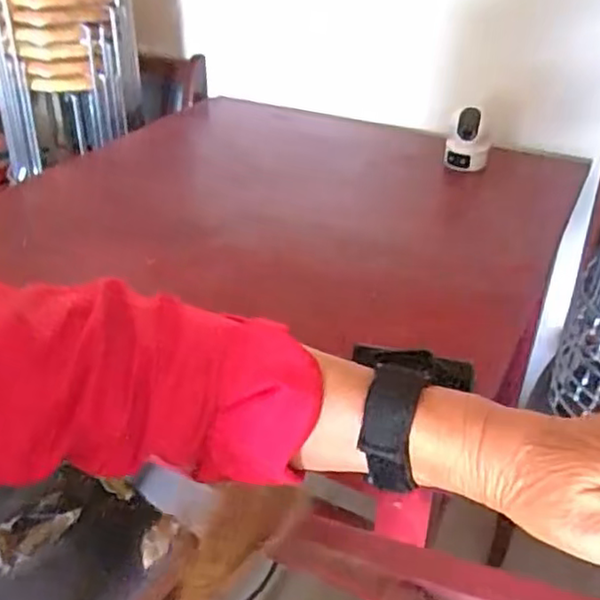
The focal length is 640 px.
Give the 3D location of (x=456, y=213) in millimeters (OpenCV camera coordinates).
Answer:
(321, -177, 1307)

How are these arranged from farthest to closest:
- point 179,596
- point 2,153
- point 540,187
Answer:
point 2,153 > point 540,187 > point 179,596

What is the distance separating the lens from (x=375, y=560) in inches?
18.62

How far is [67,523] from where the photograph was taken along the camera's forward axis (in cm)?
97.5

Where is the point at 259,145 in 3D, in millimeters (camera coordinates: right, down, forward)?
(-102, -390, 1607)

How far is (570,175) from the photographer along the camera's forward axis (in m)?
1.217

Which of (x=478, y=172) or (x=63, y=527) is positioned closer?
(x=63, y=527)

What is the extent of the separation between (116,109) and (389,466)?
1.422 m

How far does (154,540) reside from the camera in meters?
0.948

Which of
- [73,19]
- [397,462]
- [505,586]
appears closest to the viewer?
[397,462]

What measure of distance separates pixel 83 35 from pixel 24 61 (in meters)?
0.143

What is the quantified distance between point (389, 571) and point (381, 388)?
0.225 metres

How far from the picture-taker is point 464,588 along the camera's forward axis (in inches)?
16.34

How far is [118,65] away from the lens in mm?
1498

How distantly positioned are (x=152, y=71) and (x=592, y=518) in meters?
1.708

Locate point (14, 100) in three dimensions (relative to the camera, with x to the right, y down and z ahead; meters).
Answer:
(-0.662, -0.463, 1.483)

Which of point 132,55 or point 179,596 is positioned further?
point 132,55

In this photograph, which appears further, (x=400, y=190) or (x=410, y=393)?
(x=400, y=190)

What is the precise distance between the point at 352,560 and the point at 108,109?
1313 mm

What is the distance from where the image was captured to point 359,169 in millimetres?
1454

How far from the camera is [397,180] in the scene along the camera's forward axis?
142.2 cm

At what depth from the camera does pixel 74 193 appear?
1.666 meters

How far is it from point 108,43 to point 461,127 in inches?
32.64
